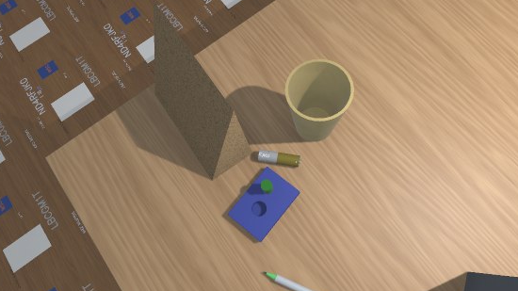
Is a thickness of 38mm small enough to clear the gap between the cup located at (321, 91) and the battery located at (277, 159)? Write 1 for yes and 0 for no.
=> 0
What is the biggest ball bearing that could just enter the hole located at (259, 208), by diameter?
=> 18mm.
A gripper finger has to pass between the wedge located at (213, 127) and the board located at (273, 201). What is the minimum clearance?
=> 27mm.
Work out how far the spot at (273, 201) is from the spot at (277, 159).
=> 50mm.
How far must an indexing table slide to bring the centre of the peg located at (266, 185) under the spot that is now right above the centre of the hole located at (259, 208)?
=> 26mm.
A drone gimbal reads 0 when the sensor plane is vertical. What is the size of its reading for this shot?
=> 71 degrees.
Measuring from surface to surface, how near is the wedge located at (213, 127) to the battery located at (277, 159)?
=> 10mm.
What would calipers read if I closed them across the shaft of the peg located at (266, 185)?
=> 13mm.
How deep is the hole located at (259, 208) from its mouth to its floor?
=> 9mm.
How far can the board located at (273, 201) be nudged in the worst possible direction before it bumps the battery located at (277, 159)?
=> 6mm.
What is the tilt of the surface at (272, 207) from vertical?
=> 90 degrees.
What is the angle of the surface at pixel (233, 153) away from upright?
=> 0 degrees.
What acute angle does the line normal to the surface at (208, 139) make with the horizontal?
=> 25 degrees.
